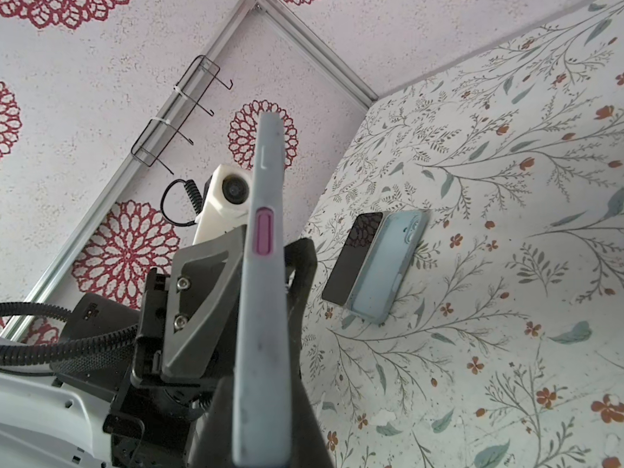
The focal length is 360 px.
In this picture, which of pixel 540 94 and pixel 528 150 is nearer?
pixel 528 150

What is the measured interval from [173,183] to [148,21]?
12.70 inches

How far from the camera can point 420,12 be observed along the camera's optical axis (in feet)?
2.113

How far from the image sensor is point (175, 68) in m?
0.705

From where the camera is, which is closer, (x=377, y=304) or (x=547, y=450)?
(x=547, y=450)

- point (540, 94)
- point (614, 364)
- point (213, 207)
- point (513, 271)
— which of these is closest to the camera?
point (213, 207)

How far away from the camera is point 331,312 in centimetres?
55.5

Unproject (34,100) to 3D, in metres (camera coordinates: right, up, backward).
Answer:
(-0.518, 0.230, -0.590)

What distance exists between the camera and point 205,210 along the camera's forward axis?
224mm

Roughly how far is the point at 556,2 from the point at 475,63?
11.6cm

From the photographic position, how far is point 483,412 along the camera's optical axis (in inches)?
12.85

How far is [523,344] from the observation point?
330 mm

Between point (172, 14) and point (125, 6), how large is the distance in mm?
93

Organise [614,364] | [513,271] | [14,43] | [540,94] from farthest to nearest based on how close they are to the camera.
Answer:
1. [14,43]
2. [540,94]
3. [513,271]
4. [614,364]

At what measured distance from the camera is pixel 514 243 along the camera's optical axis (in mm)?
383

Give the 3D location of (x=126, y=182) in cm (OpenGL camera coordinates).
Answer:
(-36.3, 9.4, -65.9)

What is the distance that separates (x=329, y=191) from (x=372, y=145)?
12.4 centimetres

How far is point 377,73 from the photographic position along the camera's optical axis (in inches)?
32.84

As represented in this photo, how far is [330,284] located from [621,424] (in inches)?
14.05

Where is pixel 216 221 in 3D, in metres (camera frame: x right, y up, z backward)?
(-0.061, 0.008, -0.221)

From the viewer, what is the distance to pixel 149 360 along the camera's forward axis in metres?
0.205

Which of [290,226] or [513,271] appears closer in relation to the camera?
[513,271]

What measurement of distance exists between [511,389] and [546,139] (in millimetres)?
249
